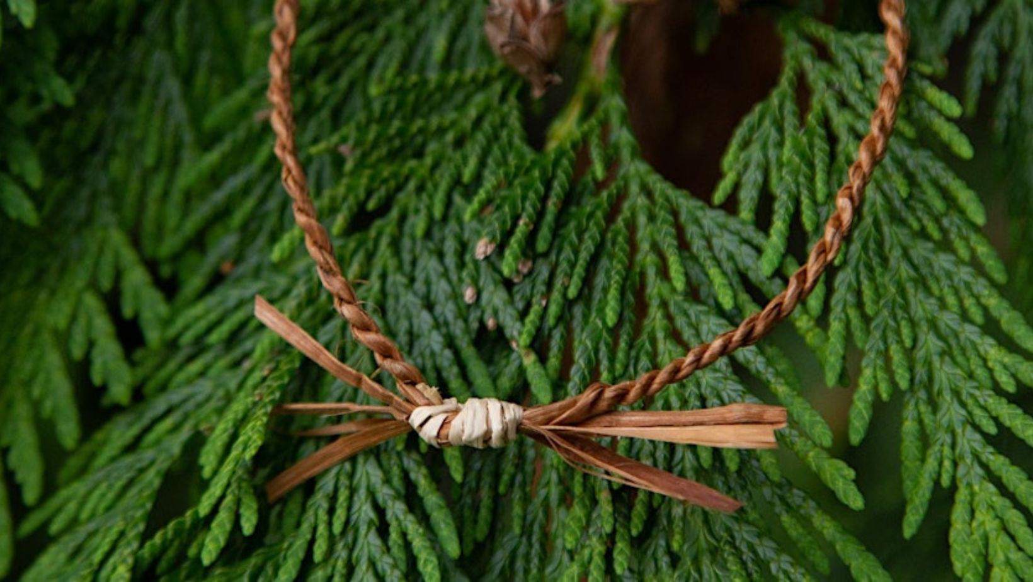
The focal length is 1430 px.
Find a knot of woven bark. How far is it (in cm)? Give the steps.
Location: (468, 422)
Edge pixels: (409, 422), (519, 422)
Span in the image = 519 − 409 = 110 px
True span ≈ 1.3 cm
Depth = focal length × true span / span in the image = 1430 × 1.3 / 110 = 16.9 cm
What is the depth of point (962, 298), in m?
0.182
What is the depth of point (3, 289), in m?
0.220
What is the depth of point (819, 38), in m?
0.199
